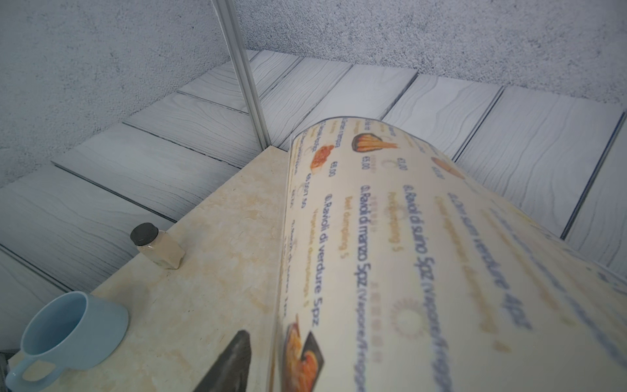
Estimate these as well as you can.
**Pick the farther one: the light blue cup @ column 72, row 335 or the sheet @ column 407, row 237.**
light blue cup

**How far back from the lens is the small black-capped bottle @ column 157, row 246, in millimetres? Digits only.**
401

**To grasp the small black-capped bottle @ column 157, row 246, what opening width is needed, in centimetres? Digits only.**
6

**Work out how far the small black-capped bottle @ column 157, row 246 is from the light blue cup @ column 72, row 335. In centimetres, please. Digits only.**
15

